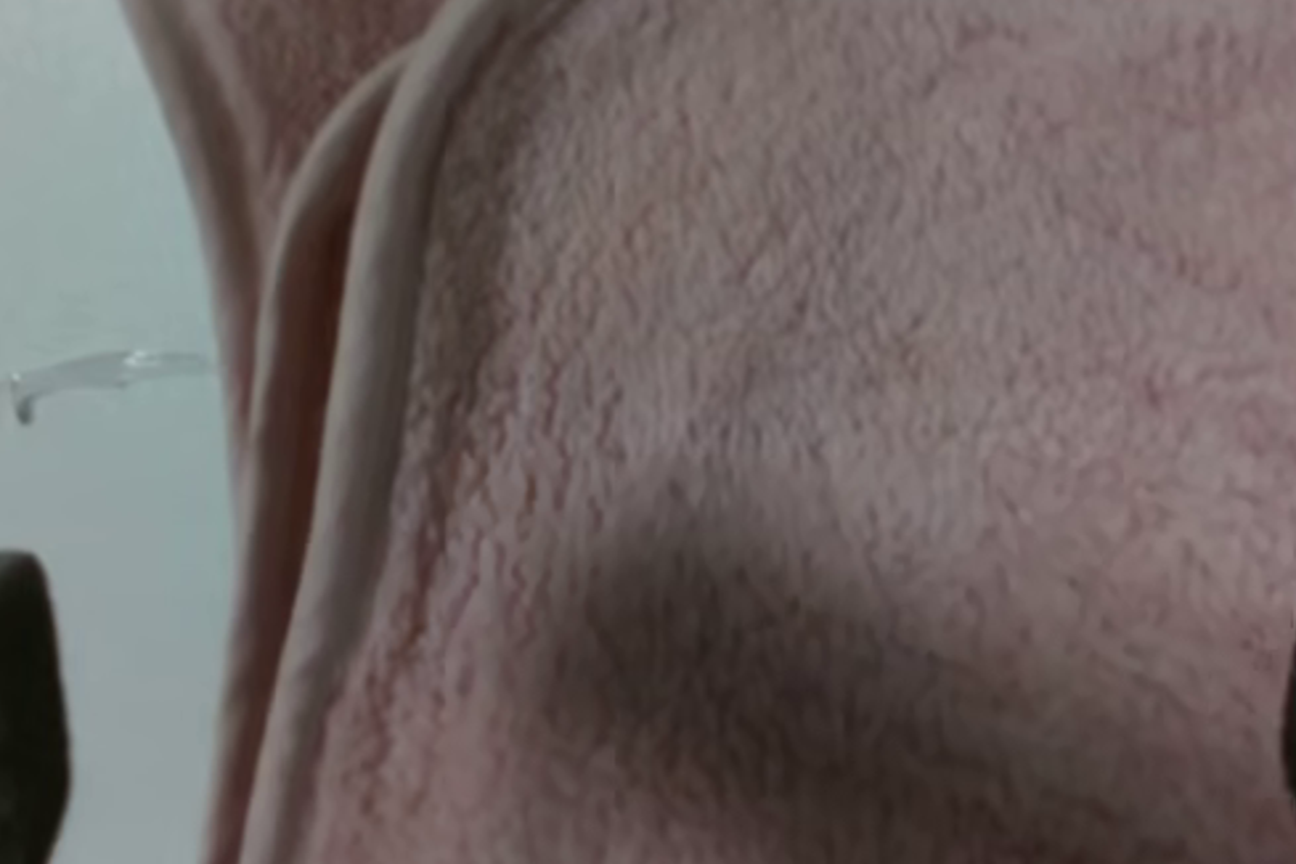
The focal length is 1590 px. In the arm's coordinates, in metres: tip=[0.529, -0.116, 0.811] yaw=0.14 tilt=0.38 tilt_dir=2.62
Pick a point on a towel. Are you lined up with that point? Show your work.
Towel: at (828, 353)
Where the gripper would land: (799, 478)
Gap right in the image ≈ 0.003 m
Gap up in the image ≈ 0.013 m
Image right, in the arm's axes = (cos(yaw), sin(yaw)) = (cos(0.14), sin(0.14)) = (0.990, 0.140)
Image up, in the arm's axes = (-sin(yaw), cos(yaw)) = (-0.140, 0.990)
Move = gap right * image right + gap up * image up = 0.003 * (0.990, 0.140) + 0.013 * (-0.140, 0.990) = (0.001, 0.013) m
Target = tip + move = (0.529, -0.116) + (0.001, 0.013) = (0.530, -0.103) m
Length of the move = sqrt(0.001^2 + 0.013^2) = 0.013 m
Lined up (within 0.02 m)? 0.013 < 0.02, so yes
